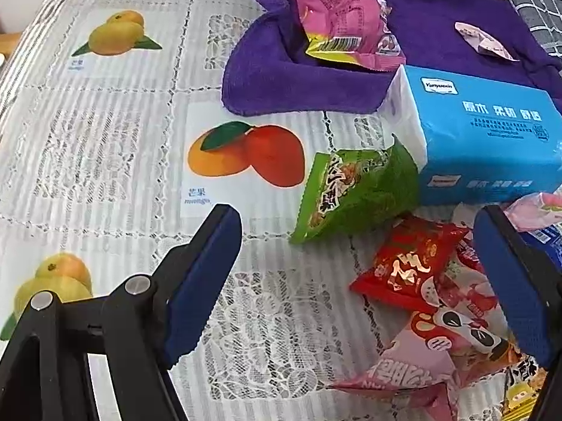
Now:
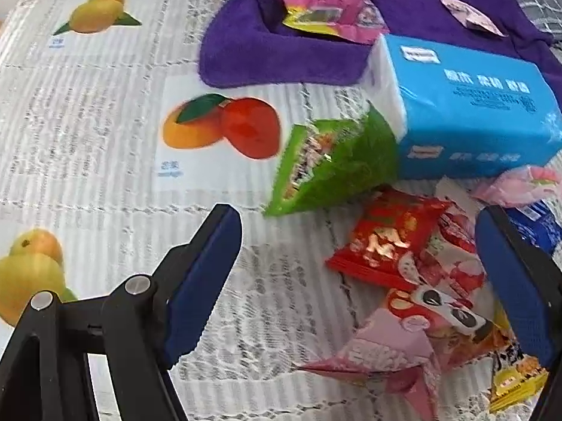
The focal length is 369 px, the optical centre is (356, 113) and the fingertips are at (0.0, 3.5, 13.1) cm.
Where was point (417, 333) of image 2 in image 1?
[441, 353]
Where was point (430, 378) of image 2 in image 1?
[452, 394]
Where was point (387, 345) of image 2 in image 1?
[413, 364]
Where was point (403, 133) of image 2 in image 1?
[424, 163]
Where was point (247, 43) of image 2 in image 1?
[270, 73]
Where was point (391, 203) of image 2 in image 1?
[413, 230]
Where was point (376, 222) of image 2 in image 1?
[399, 248]
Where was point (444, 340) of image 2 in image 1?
[463, 358]
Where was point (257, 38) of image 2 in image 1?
[281, 67]
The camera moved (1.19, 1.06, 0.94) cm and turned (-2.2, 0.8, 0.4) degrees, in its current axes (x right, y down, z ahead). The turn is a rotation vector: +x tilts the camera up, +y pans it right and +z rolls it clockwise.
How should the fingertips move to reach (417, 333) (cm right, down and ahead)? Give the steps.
Match in image 1: (441, 353)
Lens distortion: too large to triangulate
Depth by eye ≈ 13.3 cm
Right of the camera ≈ 2.5 cm
Down from the camera ≈ 9.3 cm
Offset = (right, down, depth) - fingertips = (2.5, 9.3, 13.3) - (0.0, 3.5, 13.1) = (2.5, 5.8, 0.2) cm
Between the fingers? no
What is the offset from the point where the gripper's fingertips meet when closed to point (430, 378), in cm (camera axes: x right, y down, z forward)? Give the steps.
Match in image 1: (452, 394)
Lens distortion: too large to triangulate
Depth by eye ≈ 12.4 cm
Right of the camera ≈ 3.1 cm
Down from the camera ≈ 11.3 cm
Offset = (right, down, depth) - fingertips = (3.1, 11.3, 12.4) - (0.0, 3.5, 13.1) = (3.1, 7.8, -0.7) cm
Between the fingers? no
